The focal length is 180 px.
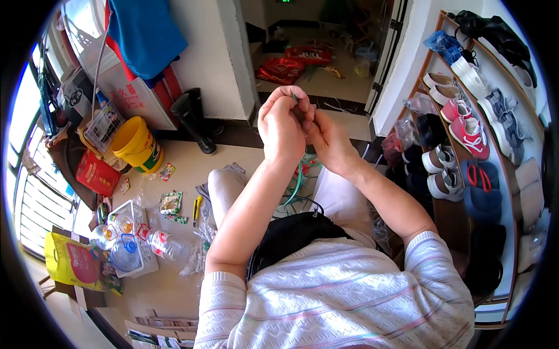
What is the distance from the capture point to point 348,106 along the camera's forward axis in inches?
48.74

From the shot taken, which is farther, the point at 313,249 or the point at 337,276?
the point at 313,249

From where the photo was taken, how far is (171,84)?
2.630 feet

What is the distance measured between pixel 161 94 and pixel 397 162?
1383 millimetres

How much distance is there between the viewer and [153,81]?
2.060 feet

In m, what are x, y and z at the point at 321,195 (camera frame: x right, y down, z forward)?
(0.126, 0.088, 0.562)

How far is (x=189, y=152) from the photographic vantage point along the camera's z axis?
1.12 m

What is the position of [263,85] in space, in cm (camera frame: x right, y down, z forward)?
(-18.3, -78.1, 154.8)

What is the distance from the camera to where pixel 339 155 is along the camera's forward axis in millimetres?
243

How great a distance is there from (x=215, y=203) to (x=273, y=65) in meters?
1.49

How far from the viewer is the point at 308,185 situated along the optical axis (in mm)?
967

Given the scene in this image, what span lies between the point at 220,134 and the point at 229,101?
0.26 meters

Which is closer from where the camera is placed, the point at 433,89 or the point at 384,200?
the point at 384,200

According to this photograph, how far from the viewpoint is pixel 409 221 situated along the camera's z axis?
247mm

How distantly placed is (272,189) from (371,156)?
1.02 m

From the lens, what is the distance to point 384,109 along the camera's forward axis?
0.90m

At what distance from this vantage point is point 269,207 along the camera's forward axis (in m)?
0.26

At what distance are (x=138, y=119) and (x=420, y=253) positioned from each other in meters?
1.43

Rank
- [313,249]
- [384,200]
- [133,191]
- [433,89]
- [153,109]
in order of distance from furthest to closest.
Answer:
[133,191]
[153,109]
[433,89]
[313,249]
[384,200]

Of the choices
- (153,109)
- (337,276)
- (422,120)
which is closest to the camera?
(337,276)

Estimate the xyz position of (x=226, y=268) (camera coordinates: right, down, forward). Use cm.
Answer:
(-8.9, 15.9, 24.3)

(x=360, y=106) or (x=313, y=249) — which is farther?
(x=360, y=106)

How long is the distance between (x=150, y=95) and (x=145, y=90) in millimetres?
51
